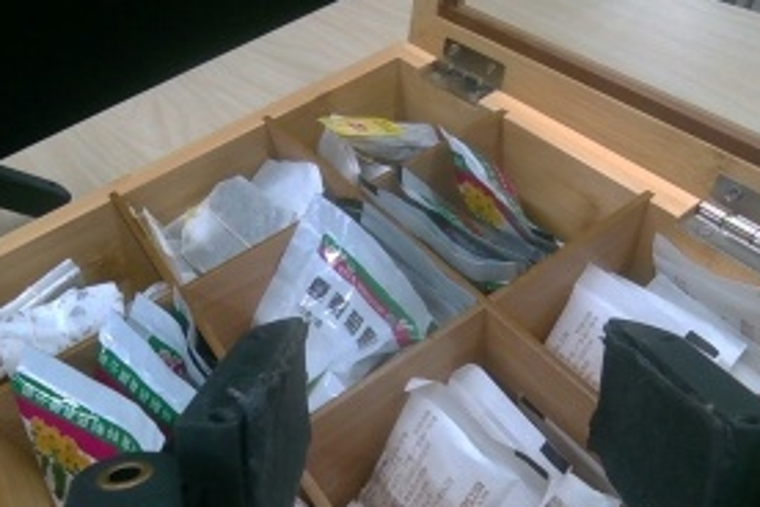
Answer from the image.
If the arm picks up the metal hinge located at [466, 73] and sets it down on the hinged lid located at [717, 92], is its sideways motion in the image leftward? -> No
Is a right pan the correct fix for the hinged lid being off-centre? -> Yes
